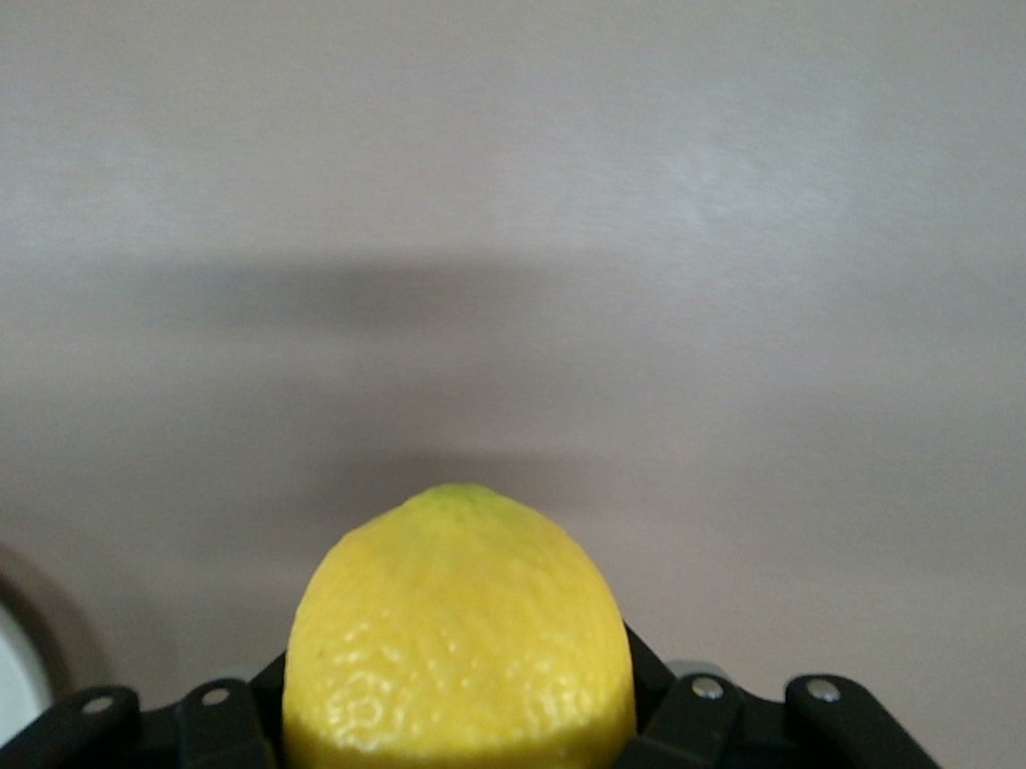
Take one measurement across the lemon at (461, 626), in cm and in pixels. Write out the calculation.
Actual span: about 6.0 cm
Endpoints: (294, 626), (622, 626)
Apparent span = 622 - 294 = 328 px
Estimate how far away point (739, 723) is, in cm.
10.1
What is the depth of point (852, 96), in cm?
24.6
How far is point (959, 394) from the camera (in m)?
0.271
